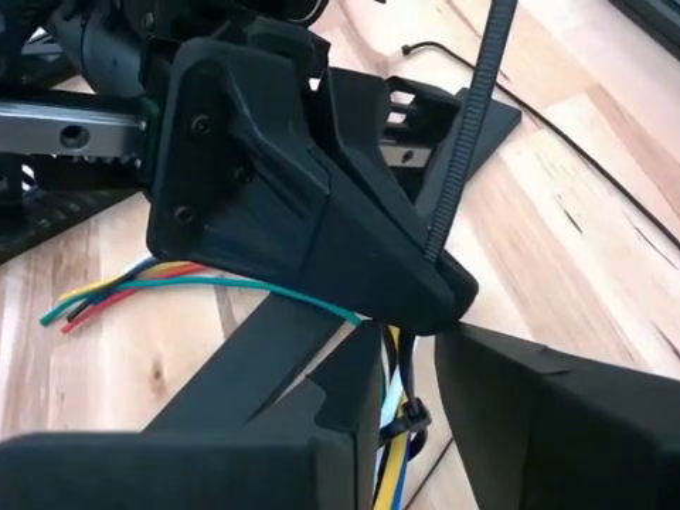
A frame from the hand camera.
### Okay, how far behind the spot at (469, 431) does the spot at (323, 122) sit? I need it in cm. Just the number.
4.7

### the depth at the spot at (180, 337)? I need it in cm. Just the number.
31.6

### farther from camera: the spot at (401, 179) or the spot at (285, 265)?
spot at (401, 179)

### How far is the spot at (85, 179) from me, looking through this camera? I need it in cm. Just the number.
12.3

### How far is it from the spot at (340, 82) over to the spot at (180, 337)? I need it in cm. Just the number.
23.9

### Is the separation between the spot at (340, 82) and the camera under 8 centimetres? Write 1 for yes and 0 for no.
0

